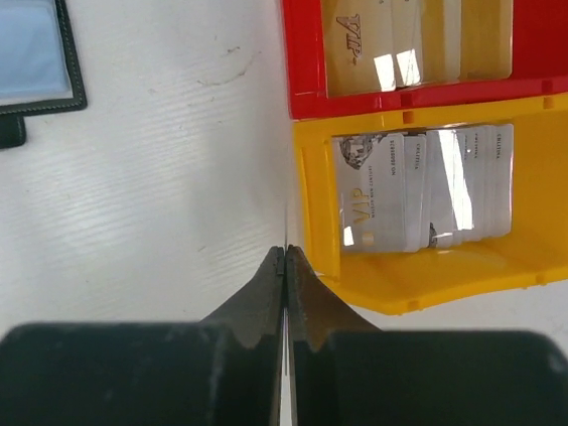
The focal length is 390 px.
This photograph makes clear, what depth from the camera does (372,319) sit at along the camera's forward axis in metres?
0.320

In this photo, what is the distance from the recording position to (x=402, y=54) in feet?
0.890

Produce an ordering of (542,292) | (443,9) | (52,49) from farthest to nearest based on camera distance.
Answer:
(542,292) > (443,9) > (52,49)

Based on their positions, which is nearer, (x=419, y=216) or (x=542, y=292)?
(x=419, y=216)

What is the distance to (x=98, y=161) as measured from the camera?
0.269 metres

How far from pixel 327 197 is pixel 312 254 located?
42 millimetres

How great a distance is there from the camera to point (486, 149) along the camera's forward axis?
290 mm

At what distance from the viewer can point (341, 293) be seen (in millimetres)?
256

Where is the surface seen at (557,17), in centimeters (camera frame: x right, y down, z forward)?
(17.3, -12.4, 24.4)

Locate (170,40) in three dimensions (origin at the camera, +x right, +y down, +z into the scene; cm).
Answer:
(-7.6, -11.5, 26.2)

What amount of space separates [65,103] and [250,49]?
0.126m

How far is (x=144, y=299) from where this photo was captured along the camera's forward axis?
11.45 inches

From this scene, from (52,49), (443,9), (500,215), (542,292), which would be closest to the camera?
(52,49)

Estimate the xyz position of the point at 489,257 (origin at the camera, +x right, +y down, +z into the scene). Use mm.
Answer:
(147, 32, 278)

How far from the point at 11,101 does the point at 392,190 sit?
259mm

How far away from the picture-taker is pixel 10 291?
276mm

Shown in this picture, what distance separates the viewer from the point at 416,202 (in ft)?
0.943

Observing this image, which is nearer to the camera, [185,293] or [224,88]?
[224,88]

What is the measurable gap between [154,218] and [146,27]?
5.04 inches

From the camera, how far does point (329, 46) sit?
270mm

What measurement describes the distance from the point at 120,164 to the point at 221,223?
0.080 meters

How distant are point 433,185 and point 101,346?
28.5 centimetres

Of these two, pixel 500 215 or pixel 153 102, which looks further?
pixel 500 215
